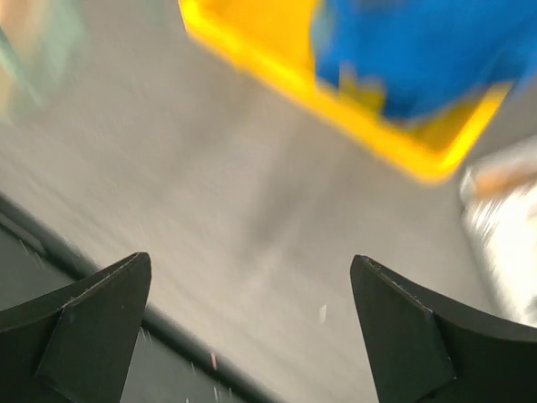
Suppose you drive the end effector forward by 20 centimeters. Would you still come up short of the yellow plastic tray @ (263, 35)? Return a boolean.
true

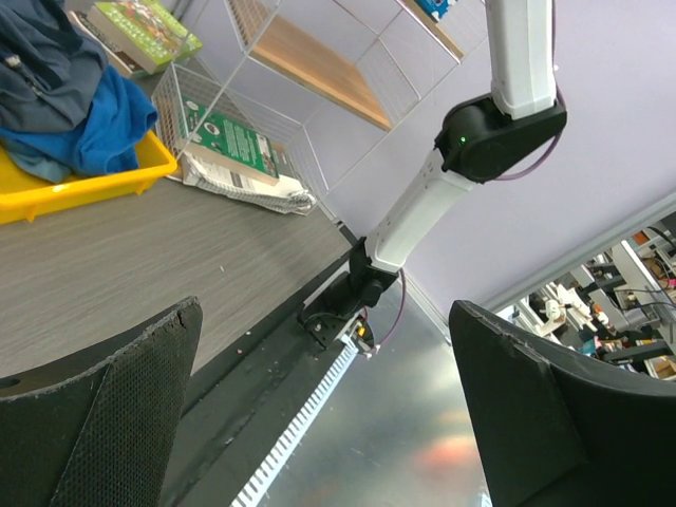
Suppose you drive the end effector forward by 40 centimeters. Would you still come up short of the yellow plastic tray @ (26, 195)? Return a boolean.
false

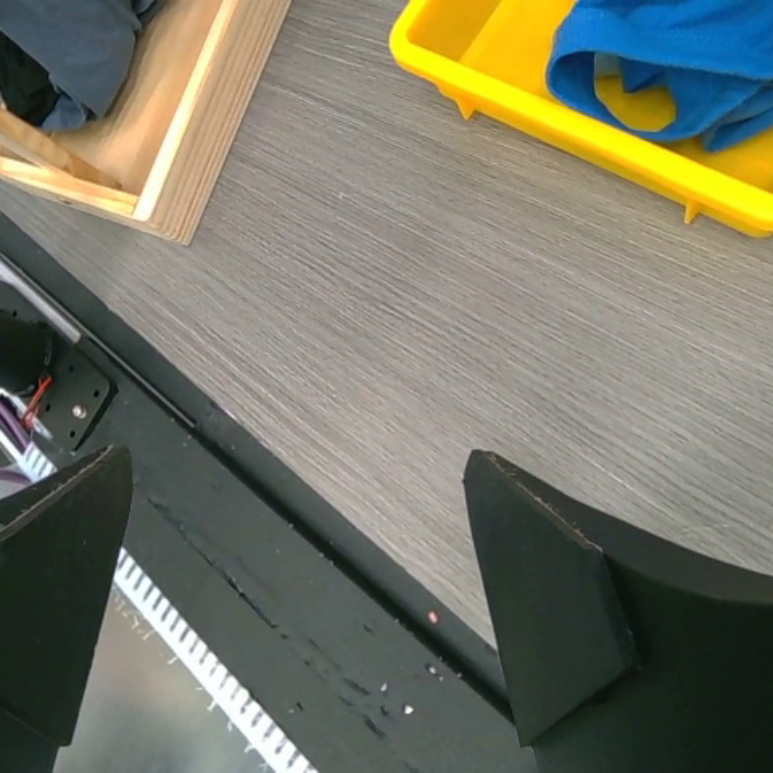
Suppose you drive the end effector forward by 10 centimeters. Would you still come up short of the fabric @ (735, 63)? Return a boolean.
true

